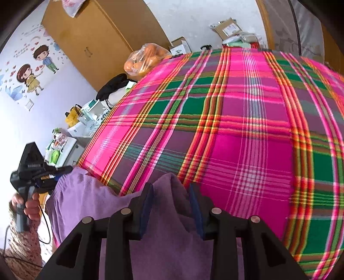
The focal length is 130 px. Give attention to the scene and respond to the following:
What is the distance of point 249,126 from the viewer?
0.141 m

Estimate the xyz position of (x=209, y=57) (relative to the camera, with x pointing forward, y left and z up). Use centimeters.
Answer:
(30.1, -11.4, 27.2)

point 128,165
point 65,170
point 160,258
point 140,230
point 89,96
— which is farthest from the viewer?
point 89,96

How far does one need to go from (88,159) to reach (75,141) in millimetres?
771

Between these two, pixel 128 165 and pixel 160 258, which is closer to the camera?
pixel 160 258

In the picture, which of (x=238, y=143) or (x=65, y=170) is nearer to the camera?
(x=238, y=143)

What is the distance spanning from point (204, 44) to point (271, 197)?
137.0cm

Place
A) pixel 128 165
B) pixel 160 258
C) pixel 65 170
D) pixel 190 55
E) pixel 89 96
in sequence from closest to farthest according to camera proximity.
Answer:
1. pixel 160 258
2. pixel 128 165
3. pixel 65 170
4. pixel 190 55
5. pixel 89 96

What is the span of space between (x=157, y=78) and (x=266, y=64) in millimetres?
302

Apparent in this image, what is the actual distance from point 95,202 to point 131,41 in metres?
1.028

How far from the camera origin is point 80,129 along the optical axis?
3.196ft

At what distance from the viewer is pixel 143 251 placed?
8.6 cm

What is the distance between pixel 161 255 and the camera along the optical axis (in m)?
0.085

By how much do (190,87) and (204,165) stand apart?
17.2 centimetres

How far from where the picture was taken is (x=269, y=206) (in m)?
0.088

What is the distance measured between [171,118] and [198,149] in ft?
0.255

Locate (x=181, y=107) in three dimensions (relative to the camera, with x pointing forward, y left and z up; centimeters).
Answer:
(21.4, -1.9, 7.4)

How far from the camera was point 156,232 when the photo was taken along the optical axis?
97mm

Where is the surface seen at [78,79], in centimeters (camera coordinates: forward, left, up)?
(105.6, 104.0, 81.7)

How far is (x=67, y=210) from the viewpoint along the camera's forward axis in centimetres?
17.9

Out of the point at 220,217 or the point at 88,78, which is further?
the point at 88,78

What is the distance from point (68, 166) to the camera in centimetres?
23.2

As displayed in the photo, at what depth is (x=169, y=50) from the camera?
1.036 metres
